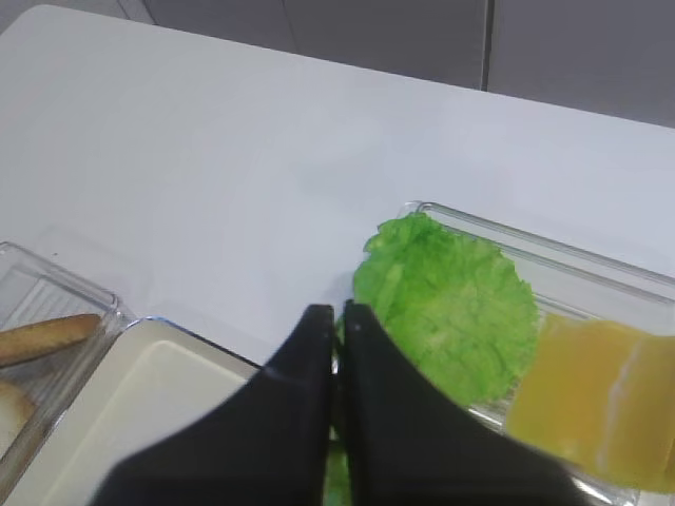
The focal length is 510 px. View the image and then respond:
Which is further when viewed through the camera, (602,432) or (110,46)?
(110,46)

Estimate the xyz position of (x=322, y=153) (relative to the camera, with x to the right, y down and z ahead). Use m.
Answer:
(-0.017, -0.078, 0.477)

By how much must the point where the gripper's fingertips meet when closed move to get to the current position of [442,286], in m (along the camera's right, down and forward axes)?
(0.067, -0.001, 0.218)

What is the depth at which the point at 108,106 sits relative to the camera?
1.846 ft

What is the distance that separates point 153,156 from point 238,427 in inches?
19.31

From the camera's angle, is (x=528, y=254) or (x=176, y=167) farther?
(x=176, y=167)

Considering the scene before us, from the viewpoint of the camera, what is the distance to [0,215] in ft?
1.68

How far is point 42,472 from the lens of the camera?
0.36 metres

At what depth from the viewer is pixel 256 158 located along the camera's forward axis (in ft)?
1.60

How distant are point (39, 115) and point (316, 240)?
37.2 cm

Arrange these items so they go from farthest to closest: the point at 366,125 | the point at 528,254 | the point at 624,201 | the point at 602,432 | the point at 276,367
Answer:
the point at 366,125 → the point at 624,201 → the point at 528,254 → the point at 602,432 → the point at 276,367

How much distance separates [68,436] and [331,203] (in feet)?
0.87

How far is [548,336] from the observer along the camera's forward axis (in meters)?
0.33

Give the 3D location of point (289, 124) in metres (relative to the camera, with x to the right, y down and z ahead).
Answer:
(-0.050, -0.110, 0.503)

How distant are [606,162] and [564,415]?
0.718ft

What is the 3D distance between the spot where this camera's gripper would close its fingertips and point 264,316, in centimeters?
29.4

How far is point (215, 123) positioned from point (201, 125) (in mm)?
15

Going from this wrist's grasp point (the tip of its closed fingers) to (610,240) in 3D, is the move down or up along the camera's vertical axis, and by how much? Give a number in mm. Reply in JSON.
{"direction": "up", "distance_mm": 30}

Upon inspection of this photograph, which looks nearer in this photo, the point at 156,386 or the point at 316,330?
the point at 316,330

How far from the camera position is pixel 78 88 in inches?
23.11

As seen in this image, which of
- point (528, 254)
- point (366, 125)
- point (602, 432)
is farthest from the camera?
point (366, 125)

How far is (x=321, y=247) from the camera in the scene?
42.8 centimetres

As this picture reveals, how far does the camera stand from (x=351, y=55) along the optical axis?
37.69 inches

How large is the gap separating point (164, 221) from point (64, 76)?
0.27 m

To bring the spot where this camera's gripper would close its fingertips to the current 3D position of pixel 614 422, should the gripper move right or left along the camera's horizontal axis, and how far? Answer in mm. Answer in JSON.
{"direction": "right", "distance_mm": 152}

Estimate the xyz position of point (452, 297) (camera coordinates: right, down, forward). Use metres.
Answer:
(0.074, 0.040, 0.340)

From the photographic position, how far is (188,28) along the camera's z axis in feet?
3.84
